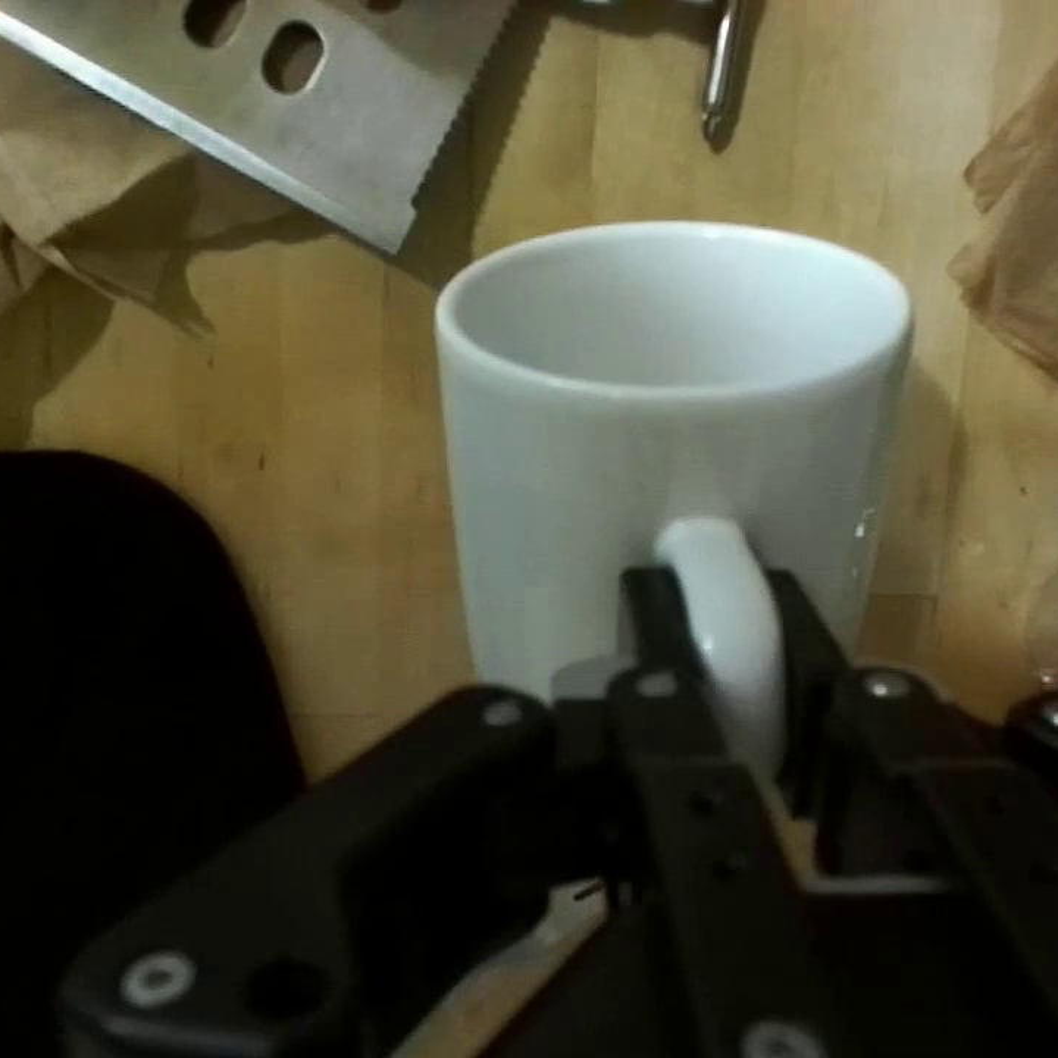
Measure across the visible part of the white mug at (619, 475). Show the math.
Physical size ≈ 7.4 cm
Endpoints: (448, 445), (875, 520)
Size in the image = √((875 − 448)² + (520 − 445)²) = 434 px
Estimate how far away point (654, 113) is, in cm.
24.3
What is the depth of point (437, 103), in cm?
22.2
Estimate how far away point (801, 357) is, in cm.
19.6
